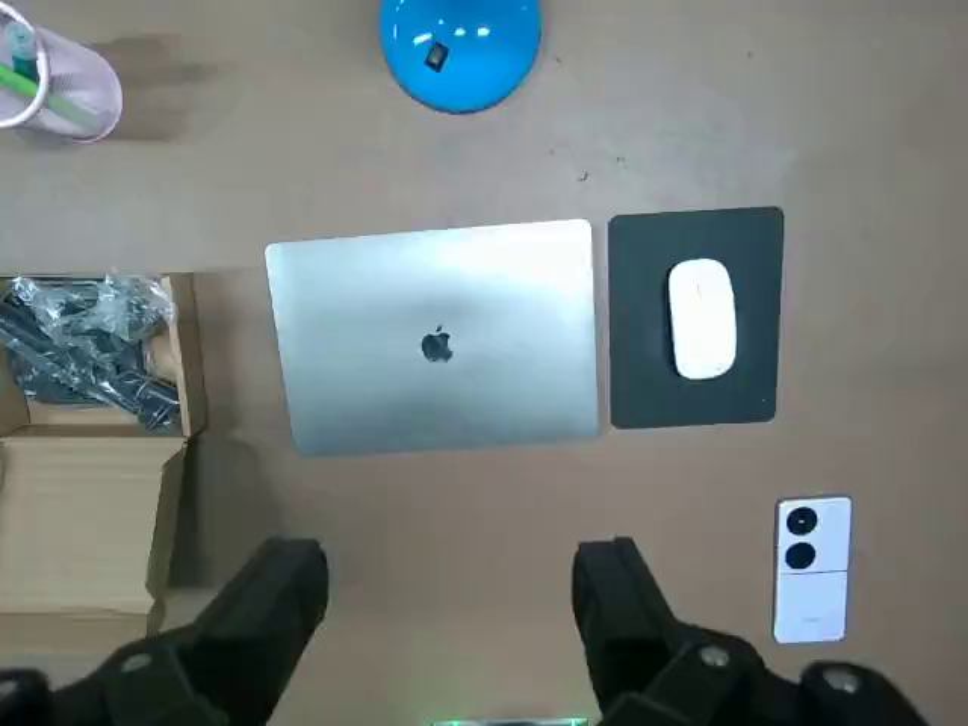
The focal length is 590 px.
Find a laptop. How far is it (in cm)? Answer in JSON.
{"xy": [436, 339], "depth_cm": 56.6}
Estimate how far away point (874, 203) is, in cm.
53.6
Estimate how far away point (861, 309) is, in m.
0.557
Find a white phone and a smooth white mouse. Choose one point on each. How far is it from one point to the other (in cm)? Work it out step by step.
White phone: at (812, 567), depth ≈ 61.2 cm
Smooth white mouse: at (702, 318), depth ≈ 53.8 cm
Gap in the image plane ≈ 29.5 cm
Depth gap = 61.2 − 53.8 = 7.4 cm
Total distance = √(gap in the image plane² + depth gap²) = √(29.5² + 7.4²) = 30.4 cm
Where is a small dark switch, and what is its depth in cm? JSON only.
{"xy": [436, 58], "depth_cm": 48.2}
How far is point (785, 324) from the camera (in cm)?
56.1
